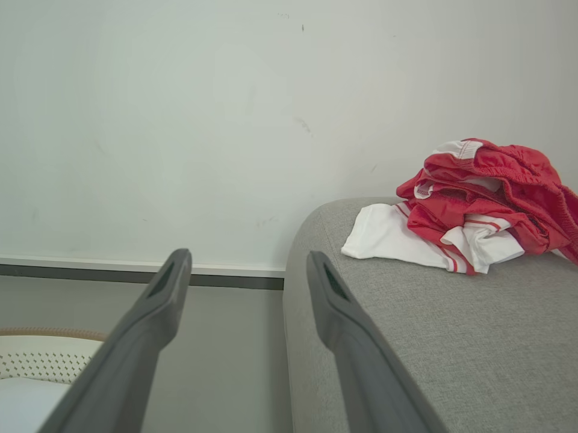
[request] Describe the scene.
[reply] A crumpled pile of red and white fabric lies on a grey upholstered surface against a pale wall. Part of a cream-coloured basket with small holes shows at the lower left, on a grey floor. Two dark gripper fingers reach in from the bottom.
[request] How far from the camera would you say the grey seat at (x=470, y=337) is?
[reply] 259 mm.
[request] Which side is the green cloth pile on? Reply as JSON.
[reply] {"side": "right", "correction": "The cloth pile is red and white, not green."}
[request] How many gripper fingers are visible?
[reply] Two gripper fingers are visible.
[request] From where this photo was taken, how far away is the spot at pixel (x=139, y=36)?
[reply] 509 mm.
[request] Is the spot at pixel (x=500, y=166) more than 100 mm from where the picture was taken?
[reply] Yes.
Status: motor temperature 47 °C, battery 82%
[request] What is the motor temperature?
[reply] The motor temperature is 47 °C.
